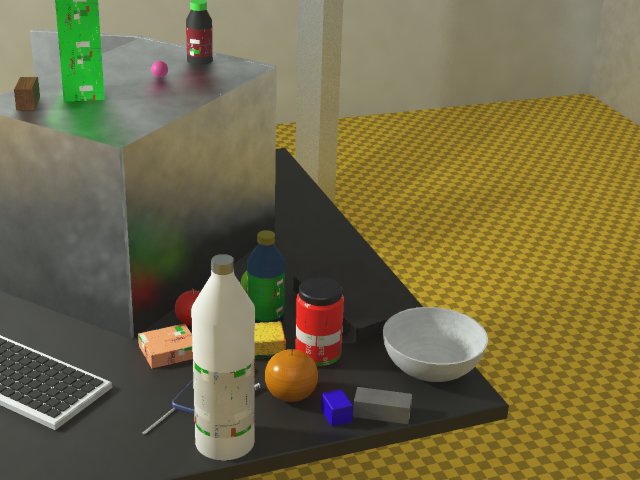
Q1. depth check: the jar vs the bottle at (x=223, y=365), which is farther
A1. jar

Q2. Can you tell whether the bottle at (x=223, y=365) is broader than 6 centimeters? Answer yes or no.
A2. Yes.

